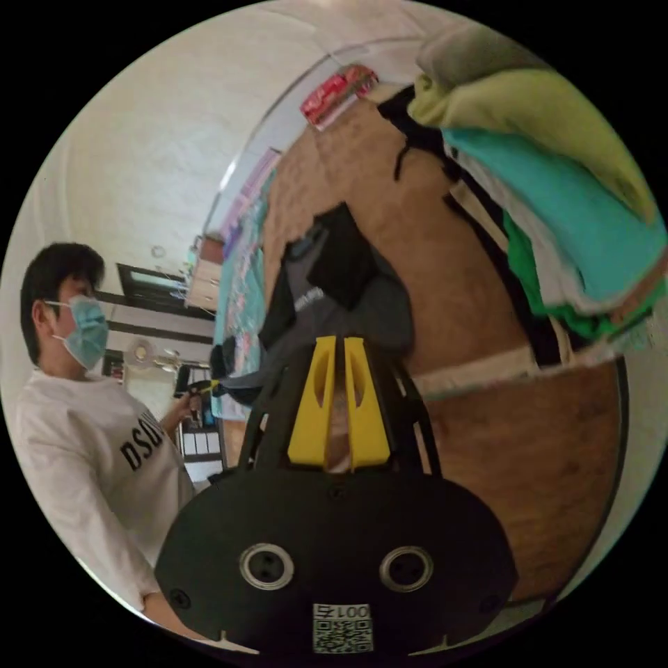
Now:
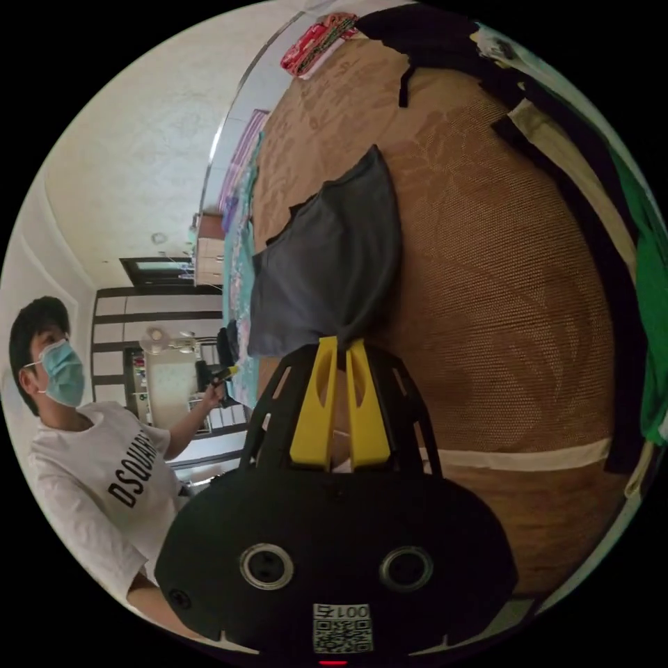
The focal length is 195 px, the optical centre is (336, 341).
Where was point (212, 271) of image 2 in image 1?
[205, 294]
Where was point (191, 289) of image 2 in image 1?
[180, 310]
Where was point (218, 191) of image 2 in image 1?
[222, 219]
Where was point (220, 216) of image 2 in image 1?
[222, 242]
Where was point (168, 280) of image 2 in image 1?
[158, 296]
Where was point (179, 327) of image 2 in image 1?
[164, 345]
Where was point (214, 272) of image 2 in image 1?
[207, 295]
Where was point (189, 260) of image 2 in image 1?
[183, 280]
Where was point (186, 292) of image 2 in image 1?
[175, 312]
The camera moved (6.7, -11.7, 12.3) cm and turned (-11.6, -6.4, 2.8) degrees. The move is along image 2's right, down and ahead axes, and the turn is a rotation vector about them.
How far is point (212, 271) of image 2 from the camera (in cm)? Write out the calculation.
Match in image 1: (205, 294)
Lens distortion: too large to triangulate
Depth: about 237.9 cm
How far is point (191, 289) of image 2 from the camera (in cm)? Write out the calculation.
Match in image 1: (180, 310)
Lens distortion: too large to triangulate
Depth: about 333.0 cm
